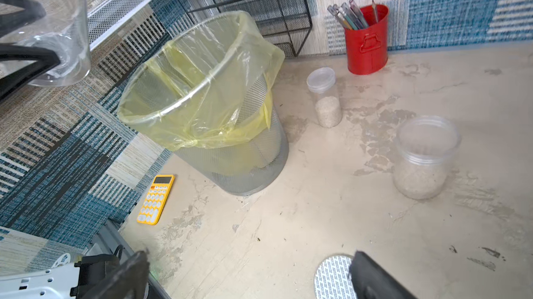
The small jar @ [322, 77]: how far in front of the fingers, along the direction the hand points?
372 millimetres.
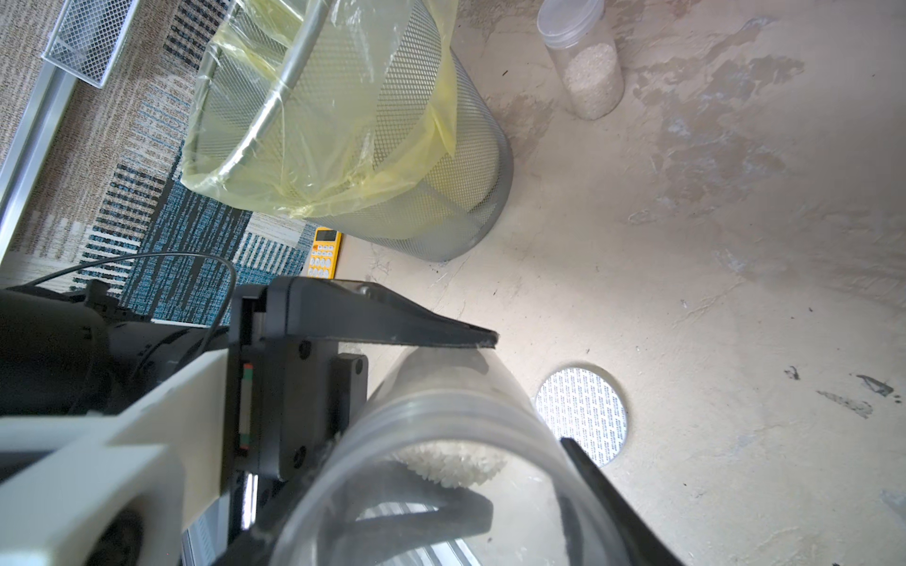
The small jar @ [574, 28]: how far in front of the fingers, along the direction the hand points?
274 millimetres.
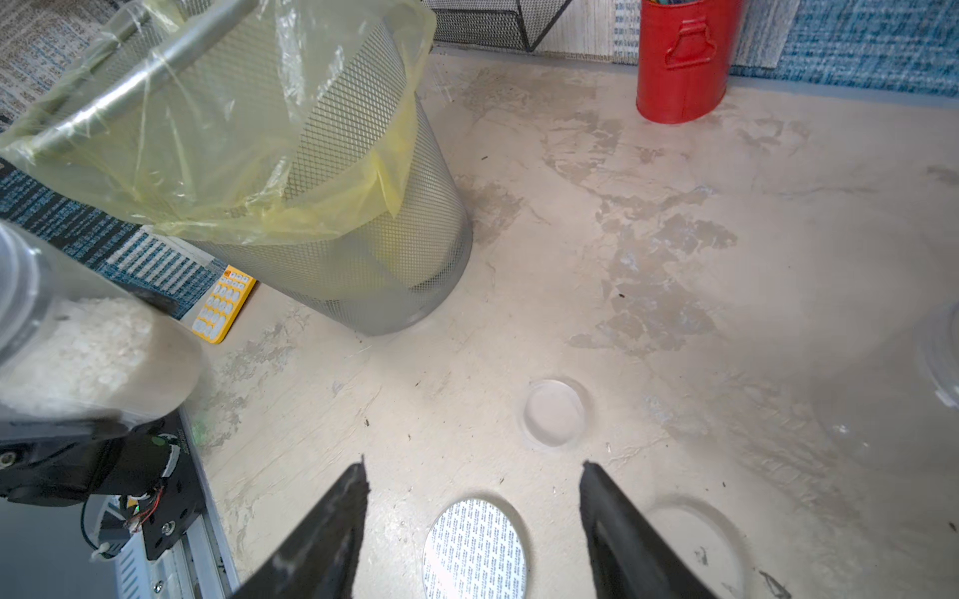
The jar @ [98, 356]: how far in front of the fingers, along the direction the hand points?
55 millimetres.
